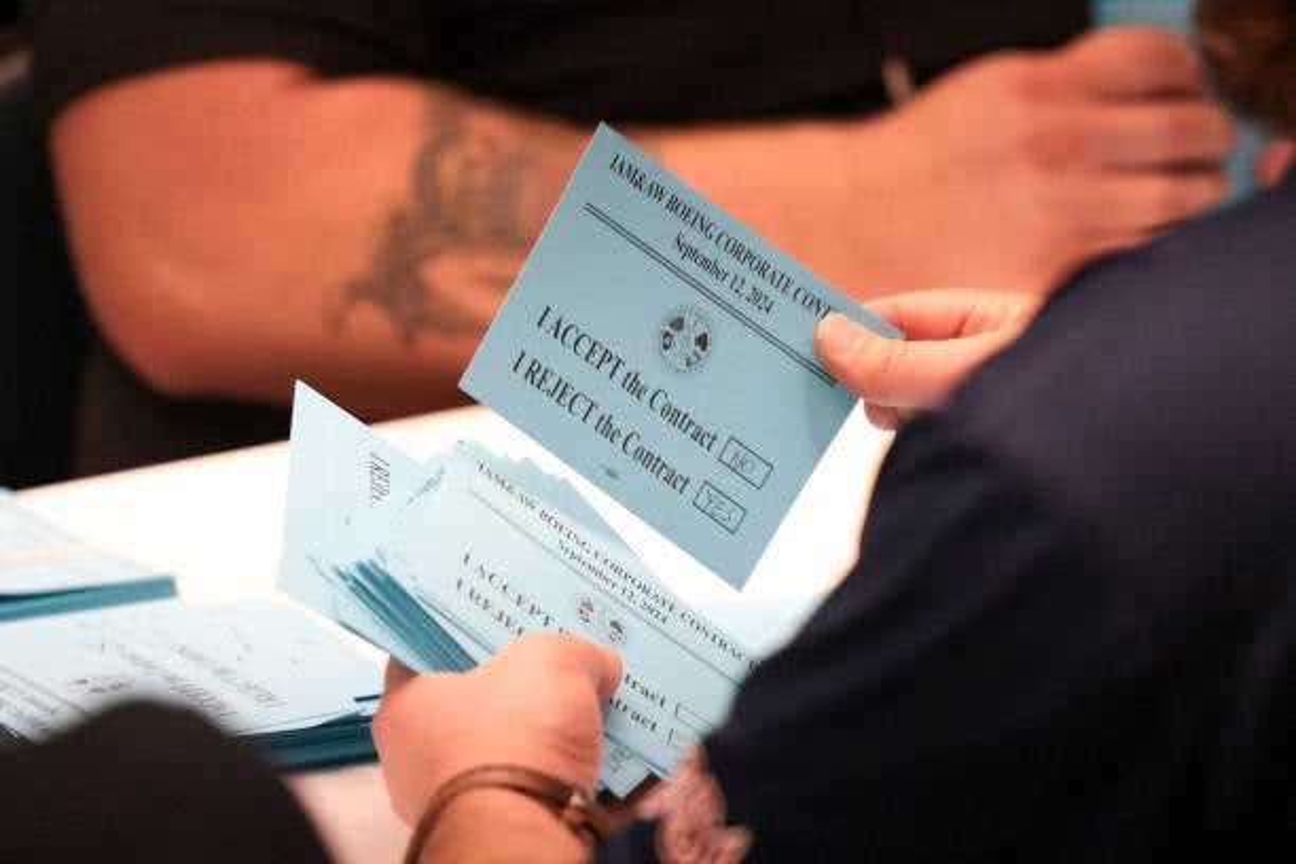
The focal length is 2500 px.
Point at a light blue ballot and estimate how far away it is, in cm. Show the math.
Position in the image: (670, 356)
Edge pixels: (564, 195), (776, 526)
Size in pixels = sqrt((776 - 564)^2 + (526 - 195)^2) = 393 px
Physical size: about 14.8 cm
Distance from the camera = focal length * physical size / size in pixels = 2500 * 14.8 / 393 = 94.1 cm
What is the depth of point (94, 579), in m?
1.014
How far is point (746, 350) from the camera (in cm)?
94.8
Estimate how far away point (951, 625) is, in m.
0.703
